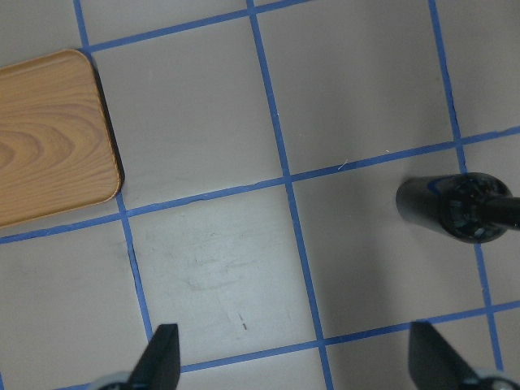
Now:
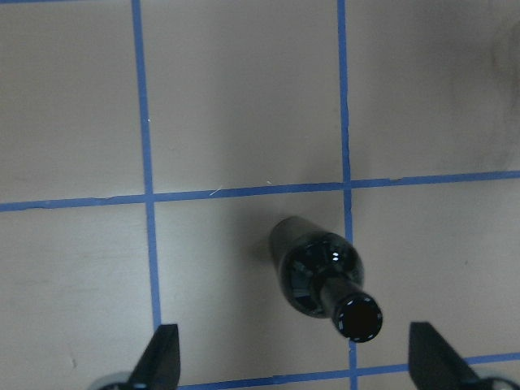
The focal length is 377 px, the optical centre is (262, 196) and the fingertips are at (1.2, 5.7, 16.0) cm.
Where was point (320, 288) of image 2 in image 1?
[486, 212]
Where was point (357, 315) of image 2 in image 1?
out of view
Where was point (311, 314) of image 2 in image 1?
[470, 240]
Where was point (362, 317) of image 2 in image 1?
out of view
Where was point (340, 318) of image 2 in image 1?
[517, 226]
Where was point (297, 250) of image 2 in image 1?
[451, 192]
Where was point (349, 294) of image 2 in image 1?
out of view
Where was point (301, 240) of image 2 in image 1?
[447, 185]
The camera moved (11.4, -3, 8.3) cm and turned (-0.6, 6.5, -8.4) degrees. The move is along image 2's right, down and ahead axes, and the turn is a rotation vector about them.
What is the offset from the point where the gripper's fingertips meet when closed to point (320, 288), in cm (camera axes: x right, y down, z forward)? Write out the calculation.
In image 1: (486, 212)
Lens distortion: small
Without the rotation = (486, 212) rotated by (0.6, -6.5, 8.4) degrees = (427, 235)
Shift in x = 427 − 320 = 107 px
Pixels from centre = 427 − 262 = 165 px
Depth = (focal length × move right − pixels from centre × move ahead) ÷ shift = (377 × 11.4 − 165 × 8.3) ÷ 107 = (4297.8 − 1369.5) ÷ 107 = 2928.3 ÷ 107 = 27.4 cm
Right of the camera = (x − centre x) × depth ÷ focal length = (320 − 262) × 27.4 ÷ 377 = 4.2 cm
Down from the camera = (y − centre y) × depth ÷ focal length = (288 − 196) × 27.4 ÷ 377 = 6.7 cm
Offset = (right, down, depth) − fingertips = (4.2, 6.7, 27.4) − (1.2, 5.7, 16.0) = (3.0, 1.0, 11.4) cm
Between the fingers? no
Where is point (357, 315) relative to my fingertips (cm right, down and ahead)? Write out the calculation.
In image 1: out of view, so can't triangulate
Depth by eye ≈ 22.6 cm
Right of the camera = (x − centre x) × depth ÷ focal length = (357 − 262) × 22.6 ÷ 377 = 5.7 cm
Down from the camera = (y − centre y) × depth ÷ focal length = (315 − 196) × 22.6 ÷ 377 = 7.1 cm
Offset = (right, down, depth) − fingertips = (5.7, 7.1, 22.6) − (1.2, 5.7, 16.0) = (4.5, 1.4, 6.6) cm
Between the fingers? no
